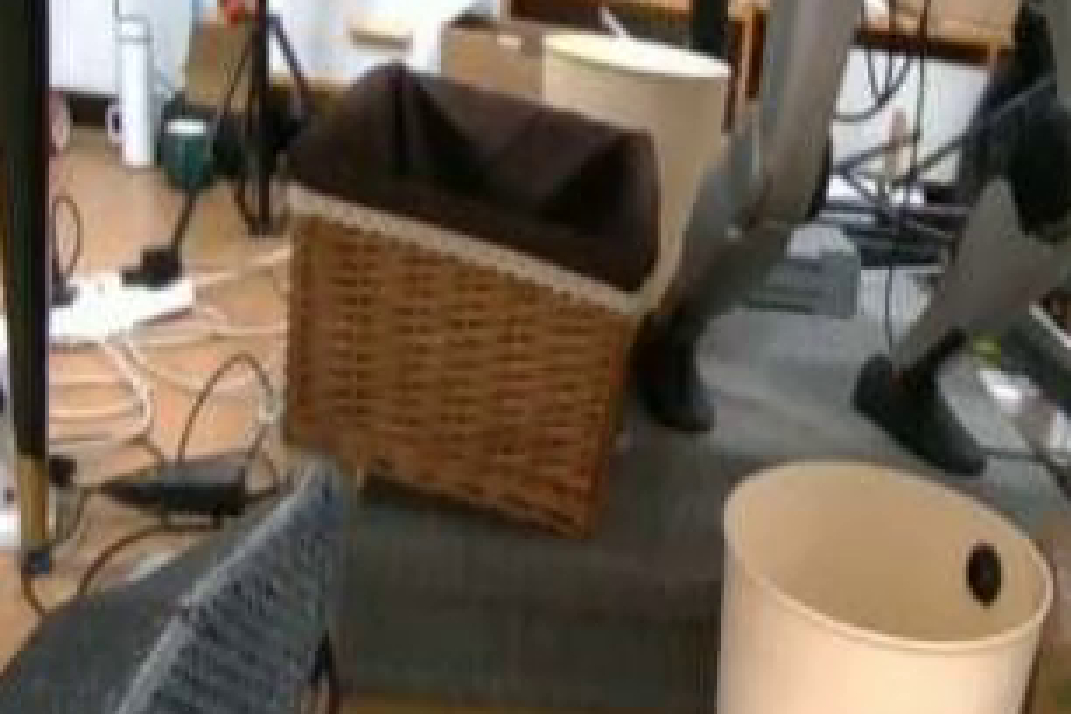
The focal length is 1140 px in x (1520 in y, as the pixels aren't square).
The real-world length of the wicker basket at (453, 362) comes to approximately 29cm.
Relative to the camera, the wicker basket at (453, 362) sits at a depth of 100cm.
